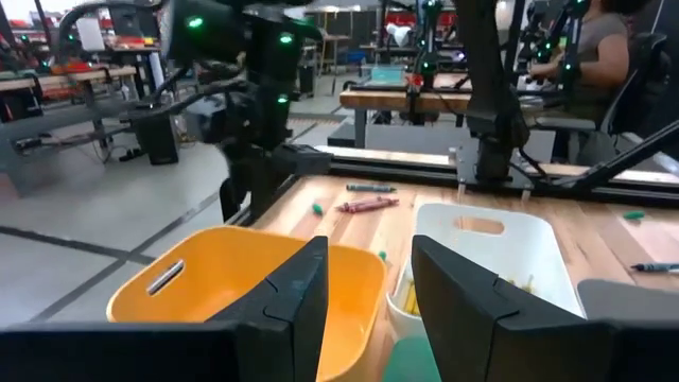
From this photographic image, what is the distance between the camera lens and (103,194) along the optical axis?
2649 mm

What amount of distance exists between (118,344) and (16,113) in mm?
3733

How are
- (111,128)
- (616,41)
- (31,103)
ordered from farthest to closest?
(111,128), (31,103), (616,41)

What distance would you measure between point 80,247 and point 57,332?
2465mm

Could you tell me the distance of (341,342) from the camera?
0.33 metres

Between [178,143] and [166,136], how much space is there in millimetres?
504

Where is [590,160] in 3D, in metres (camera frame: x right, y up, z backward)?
(1.113, 0.148, -1.523)

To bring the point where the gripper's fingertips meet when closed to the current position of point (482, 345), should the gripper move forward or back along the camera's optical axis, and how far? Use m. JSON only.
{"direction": "back", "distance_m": 0.045}

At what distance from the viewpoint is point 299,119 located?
14.776 ft

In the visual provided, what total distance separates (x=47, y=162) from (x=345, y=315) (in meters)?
4.15

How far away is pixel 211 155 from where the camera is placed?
11.364 ft

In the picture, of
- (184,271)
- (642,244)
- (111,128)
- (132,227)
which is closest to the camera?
(184,271)

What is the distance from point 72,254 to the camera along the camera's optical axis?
75.54 inches

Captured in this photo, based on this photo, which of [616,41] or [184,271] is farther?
[616,41]

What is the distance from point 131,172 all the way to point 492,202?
129.55 inches

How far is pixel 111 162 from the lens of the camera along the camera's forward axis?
3302 mm

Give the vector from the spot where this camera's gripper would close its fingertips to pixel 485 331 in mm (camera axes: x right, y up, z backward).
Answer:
(17, -7, 46)

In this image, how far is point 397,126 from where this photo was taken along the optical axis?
155.3cm

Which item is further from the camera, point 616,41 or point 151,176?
point 151,176

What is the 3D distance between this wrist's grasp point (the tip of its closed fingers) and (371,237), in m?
0.39

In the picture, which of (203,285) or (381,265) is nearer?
(381,265)

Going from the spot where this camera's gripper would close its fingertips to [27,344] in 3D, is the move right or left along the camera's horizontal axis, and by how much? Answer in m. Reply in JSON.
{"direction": "left", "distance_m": 0.041}

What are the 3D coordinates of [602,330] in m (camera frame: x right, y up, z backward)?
(0.030, -0.016, -0.039)

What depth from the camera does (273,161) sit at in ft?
1.12

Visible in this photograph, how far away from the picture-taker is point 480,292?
68 millimetres

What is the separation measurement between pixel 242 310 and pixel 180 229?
232.2 centimetres

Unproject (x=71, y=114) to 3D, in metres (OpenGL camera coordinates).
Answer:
(-2.293, 0.677, -2.885)
